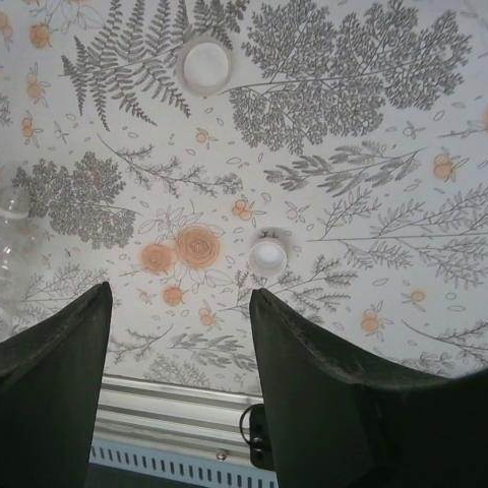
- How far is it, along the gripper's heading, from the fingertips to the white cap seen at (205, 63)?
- 215 mm
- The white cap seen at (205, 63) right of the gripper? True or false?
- true
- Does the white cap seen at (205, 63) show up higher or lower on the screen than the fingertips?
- higher
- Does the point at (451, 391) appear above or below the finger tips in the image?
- below
